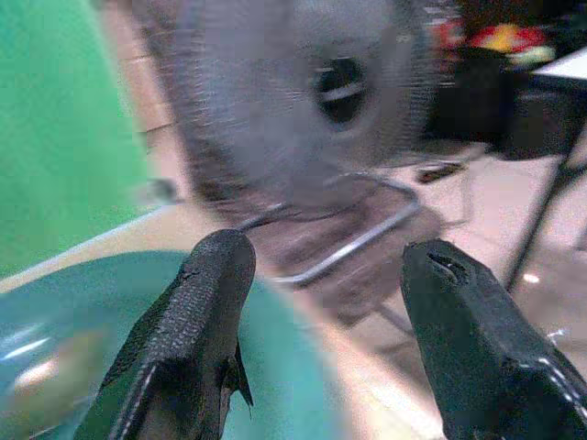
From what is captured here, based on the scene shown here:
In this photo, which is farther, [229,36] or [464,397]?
[229,36]

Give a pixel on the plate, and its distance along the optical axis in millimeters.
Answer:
(284, 367), 161 millimeters

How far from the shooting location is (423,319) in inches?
3.43

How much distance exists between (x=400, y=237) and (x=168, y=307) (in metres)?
0.670

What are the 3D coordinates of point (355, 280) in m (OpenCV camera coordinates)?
(0.099, 0.104, 0.637)

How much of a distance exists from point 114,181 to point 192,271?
0.275 meters

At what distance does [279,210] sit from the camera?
0.753 metres

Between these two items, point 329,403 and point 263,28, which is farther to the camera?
point 263,28

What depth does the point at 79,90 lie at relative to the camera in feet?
0.891

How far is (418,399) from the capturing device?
17.2cm

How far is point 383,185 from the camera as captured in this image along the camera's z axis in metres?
0.823

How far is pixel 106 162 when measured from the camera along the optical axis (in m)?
0.304

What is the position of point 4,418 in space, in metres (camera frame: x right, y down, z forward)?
(-0.137, 0.092, 0.172)

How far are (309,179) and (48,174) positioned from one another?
1.234 feet

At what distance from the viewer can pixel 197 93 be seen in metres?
0.477

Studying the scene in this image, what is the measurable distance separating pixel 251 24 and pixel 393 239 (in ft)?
1.432

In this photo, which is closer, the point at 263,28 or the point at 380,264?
the point at 263,28

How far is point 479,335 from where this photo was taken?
0.063m
